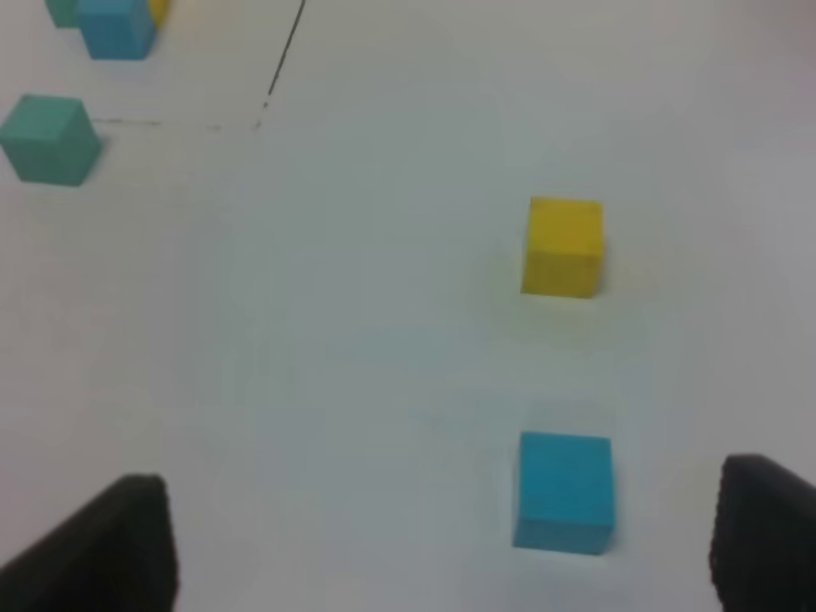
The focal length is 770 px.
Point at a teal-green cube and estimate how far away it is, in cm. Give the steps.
Pixel: (49, 137)
Endpoints: (47, 182), (54, 97)
Apparent size = sqrt((54 - 47)^2 + (182 - 97)^2) = 85 px
Real size: about 5.3 cm
Distance from the camera = focal length * real size / apparent size = 770 * 5.3 / 85 = 48.0 cm
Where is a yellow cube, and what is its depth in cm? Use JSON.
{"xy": [562, 246], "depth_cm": 40.8}
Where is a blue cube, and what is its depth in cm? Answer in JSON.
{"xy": [562, 490], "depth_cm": 32.4}
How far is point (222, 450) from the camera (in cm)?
37.3
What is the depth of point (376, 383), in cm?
39.7
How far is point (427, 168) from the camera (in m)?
0.502
